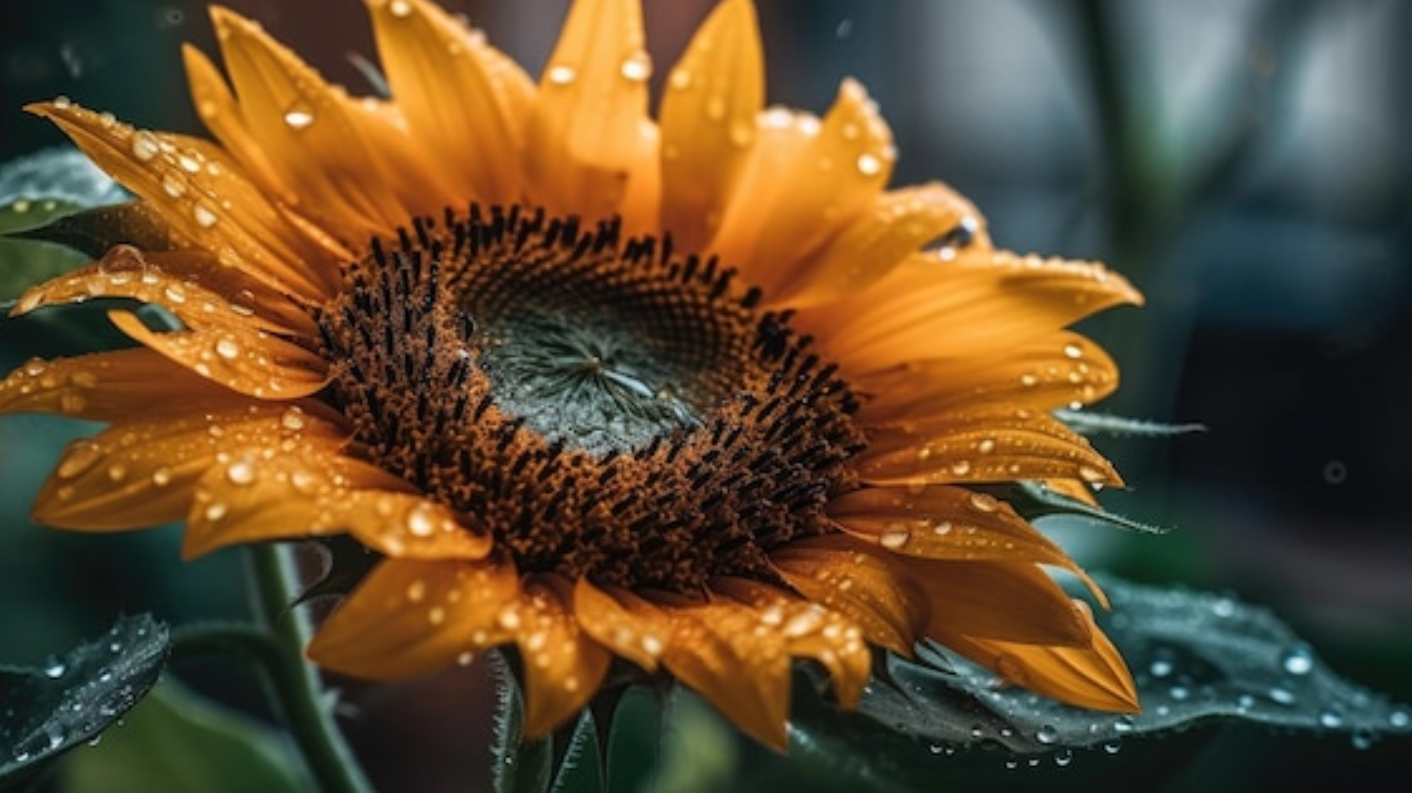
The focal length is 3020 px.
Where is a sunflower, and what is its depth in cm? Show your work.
Position in the image: (582, 368)
Opposite edges: (39, 288), (1116, 479)
Apparent size = √((1116 − 39)² + (479 − 288)²) = 1094 px
Actual size ≈ 14.8 cm
Depth = focal length × actual size ÷ apparent size = 3020 × 14.8 ÷ 1094 = 40.9 cm
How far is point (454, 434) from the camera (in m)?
0.397
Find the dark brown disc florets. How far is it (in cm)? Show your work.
Position in the image: (587, 399)
Opposite edges: (330, 303), (844, 484)
Apparent size = √((844 − 330)² + (484 − 303)²) = 545 px
Actual size ≈ 7.6 cm
Depth = focal length × actual size ÷ apparent size = 3020 × 7.6 ÷ 545 = 42.1 cm
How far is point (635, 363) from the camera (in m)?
0.452
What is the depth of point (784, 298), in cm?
45.2
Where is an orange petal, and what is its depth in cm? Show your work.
Position in the image: (962, 308)
Opposite edges: (799, 328), (1131, 285)
Apparent size = √((1131 − 799)² + (328 − 285)²) = 335 px
Actual size ≈ 4.8 cm
Depth = focal length × actual size ÷ apparent size = 3020 × 4.8 ÷ 335 = 43.3 cm
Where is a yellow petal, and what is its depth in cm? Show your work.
Position in the image: (174, 464)
Opposite edges: (39, 499), (330, 424)
Apparent size = √((330 − 39)² + (499 − 424)²) = 301 px
Actual size ≈ 3.5 cm
Depth = focal length × actual size ÷ apparent size = 3020 × 3.5 ÷ 301 = 35.1 cm
